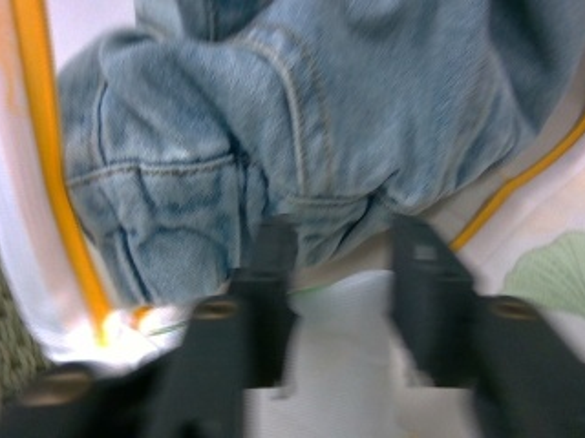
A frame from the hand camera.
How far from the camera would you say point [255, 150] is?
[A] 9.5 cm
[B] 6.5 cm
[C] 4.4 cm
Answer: [A] 9.5 cm
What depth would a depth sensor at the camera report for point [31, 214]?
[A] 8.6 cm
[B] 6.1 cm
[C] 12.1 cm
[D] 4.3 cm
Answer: [A] 8.6 cm
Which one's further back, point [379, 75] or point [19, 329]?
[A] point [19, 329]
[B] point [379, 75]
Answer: [A] point [19, 329]
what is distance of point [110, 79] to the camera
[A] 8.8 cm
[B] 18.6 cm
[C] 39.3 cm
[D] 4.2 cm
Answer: [A] 8.8 cm
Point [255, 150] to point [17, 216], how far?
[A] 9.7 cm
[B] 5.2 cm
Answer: [B] 5.2 cm
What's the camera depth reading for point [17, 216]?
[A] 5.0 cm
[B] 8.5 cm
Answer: [B] 8.5 cm
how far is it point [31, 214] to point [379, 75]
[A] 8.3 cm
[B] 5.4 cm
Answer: [A] 8.3 cm
